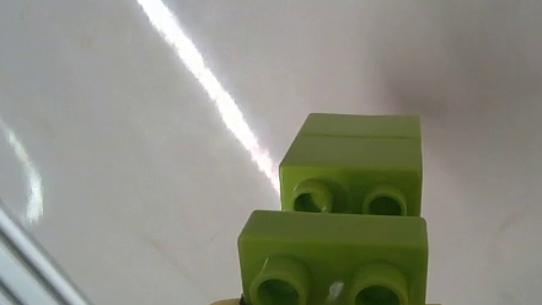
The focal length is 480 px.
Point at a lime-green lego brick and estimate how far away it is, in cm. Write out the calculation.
Location: (338, 175)
Opposite edges: (280, 172), (420, 177)
Size in pixels = √((420 - 280)² + (177 - 172)²) = 140 px
Real size ≈ 3.0 cm
Depth = focal length × real size / size in pixels = 480 × 3.0 / 140 = 10.3 cm
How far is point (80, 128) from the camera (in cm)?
24.4
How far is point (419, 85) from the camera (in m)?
0.21
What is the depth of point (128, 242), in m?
0.27
